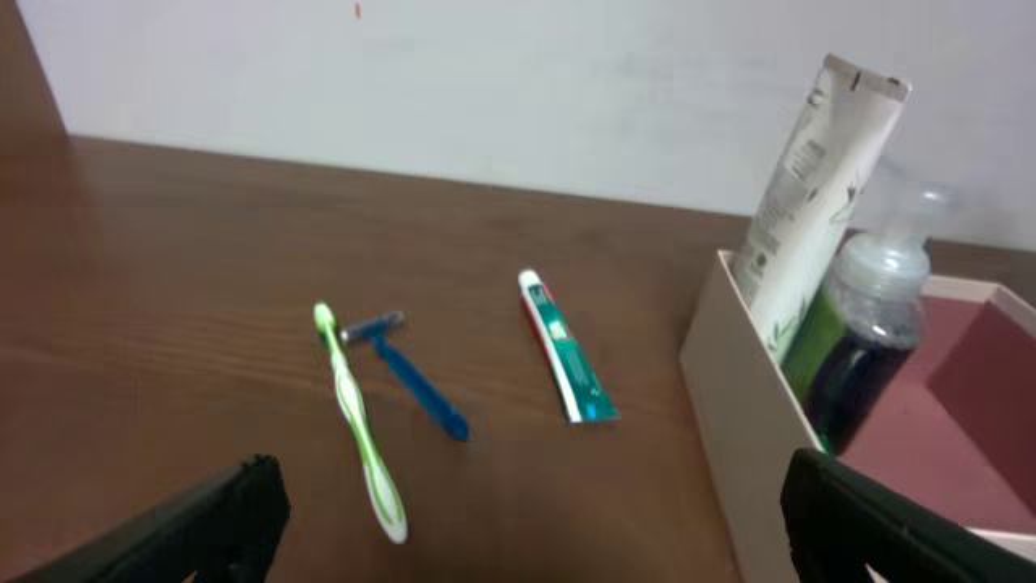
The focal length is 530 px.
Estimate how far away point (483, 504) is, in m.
0.271
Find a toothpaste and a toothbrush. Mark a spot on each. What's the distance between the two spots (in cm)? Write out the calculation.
Toothpaste: pixel (858, 97), depth ≈ 24.2 cm
Toothbrush: pixel (382, 493), depth ≈ 25.7 cm
Offset in the image plane ≈ 29.4 cm
Depth offset = 25.7 - 24.2 = 1.5 cm
Distance = √(offset in the image plane² + depth offset²) = √(29.4² + 1.5²) = 29.4 cm
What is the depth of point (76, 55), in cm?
56.2
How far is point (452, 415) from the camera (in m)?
0.308
